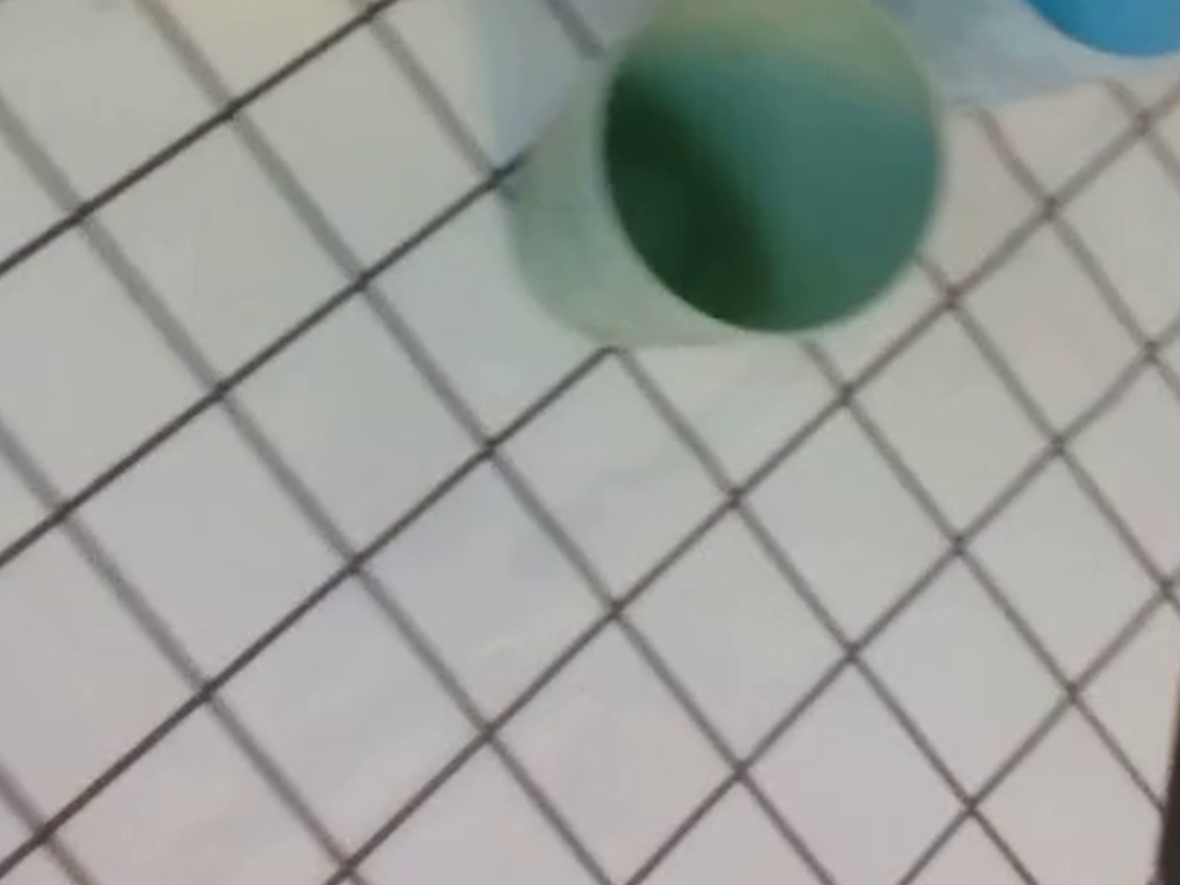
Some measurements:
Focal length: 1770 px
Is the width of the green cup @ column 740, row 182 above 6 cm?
yes

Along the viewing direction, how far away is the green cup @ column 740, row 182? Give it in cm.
I'd estimate 41.4 cm.

